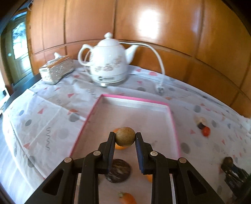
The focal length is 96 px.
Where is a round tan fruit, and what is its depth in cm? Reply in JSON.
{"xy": [125, 136], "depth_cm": 10.9}
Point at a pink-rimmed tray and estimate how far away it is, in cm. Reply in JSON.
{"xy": [135, 98], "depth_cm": 25.5}
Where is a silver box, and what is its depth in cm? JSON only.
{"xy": [56, 70], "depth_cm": 34.4}
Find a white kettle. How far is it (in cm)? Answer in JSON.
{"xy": [108, 62], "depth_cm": 28.9}
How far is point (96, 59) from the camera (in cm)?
28.9
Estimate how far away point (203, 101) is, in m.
0.334
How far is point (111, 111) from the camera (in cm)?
24.8
